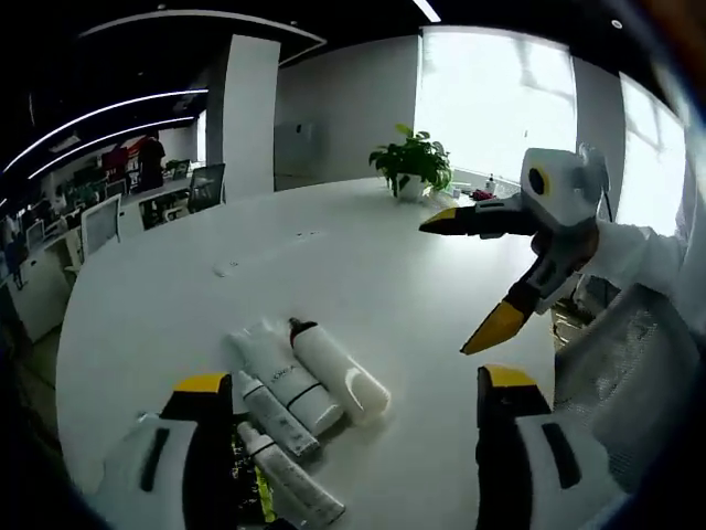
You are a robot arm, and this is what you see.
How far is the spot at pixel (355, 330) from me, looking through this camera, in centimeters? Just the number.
30.7
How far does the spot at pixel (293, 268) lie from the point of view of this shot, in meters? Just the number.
0.441
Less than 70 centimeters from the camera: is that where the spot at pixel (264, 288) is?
Yes
